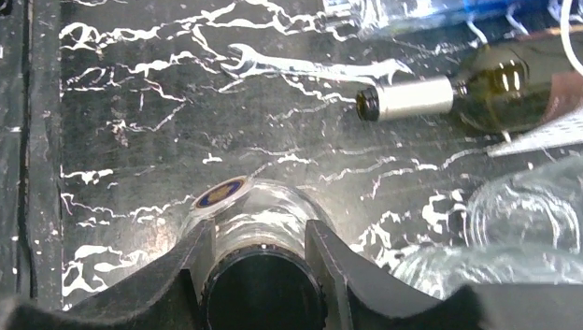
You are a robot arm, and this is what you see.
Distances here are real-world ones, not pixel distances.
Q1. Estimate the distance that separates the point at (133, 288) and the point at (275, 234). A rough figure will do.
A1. 6 cm

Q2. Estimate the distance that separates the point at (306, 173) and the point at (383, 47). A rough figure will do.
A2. 14 cm

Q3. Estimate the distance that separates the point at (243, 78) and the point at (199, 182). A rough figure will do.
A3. 10 cm

